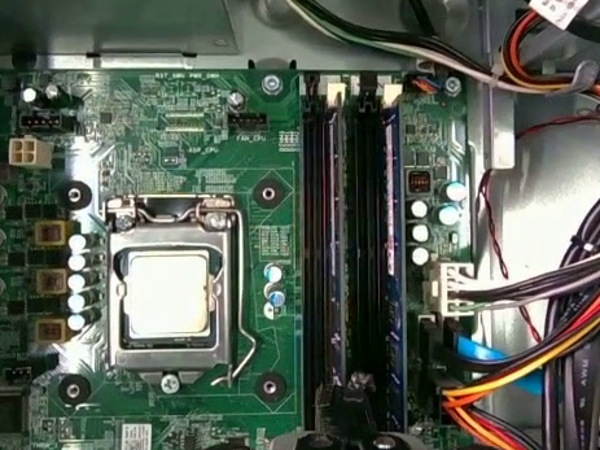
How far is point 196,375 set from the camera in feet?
0.653

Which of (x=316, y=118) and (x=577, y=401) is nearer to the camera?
(x=577, y=401)

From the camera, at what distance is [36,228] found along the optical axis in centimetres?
19.4

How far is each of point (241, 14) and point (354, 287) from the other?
0.399 ft

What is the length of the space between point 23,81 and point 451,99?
0.559 feet

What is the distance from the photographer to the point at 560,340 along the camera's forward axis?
15.5 cm

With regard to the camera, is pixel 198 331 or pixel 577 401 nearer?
pixel 577 401

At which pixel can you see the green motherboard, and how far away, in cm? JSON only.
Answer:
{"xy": [170, 134], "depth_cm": 20.2}

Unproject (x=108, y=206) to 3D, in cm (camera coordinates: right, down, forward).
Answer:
(-7.3, -0.7, 19.7)

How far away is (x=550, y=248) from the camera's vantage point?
0.223 metres

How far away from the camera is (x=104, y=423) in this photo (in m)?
0.201

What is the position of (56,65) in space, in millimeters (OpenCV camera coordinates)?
(-100, -66, 209)

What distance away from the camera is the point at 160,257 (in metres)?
0.197

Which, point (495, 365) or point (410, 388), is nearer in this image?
point (495, 365)

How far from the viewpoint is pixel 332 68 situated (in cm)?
21.1

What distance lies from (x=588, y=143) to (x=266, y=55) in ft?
0.482

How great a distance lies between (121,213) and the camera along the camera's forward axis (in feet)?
0.652

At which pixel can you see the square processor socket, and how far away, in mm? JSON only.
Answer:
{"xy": [165, 295], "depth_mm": 197}
